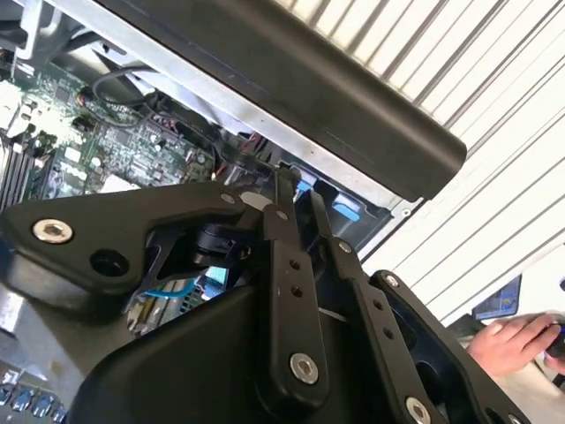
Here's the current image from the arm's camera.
Input: Compute the depth of pixel (210,406) in camera coordinates. Answer in centimetres.
Output: approximately 6 centimeters
Input: How far does pixel (443,223) lie from the point of view of this shot? Answer in centimetres.
Output: approximately 39 centimeters
Input: Does the gap between the lens and pixel (385,408) exceed 2.9 centimeters? Answer yes or no.
Output: yes
Input: Where along the depth axis is pixel (114,101), counting from the camera? Answer in centimetres.
Output: approximately 31 centimeters
Input: Work out how much farther pixel (515,164) lies from the camera than pixel (394,193) does. Answer in centimetres.
Output: approximately 16 centimeters
Input: distance from pixel (394,193) to pixel (443,223)? Answer in centimetres.
Output: approximately 24 centimeters
Input: Estimate how far from the lens pixel (433,351) is. Answer in centimetres.
Output: approximately 10 centimeters
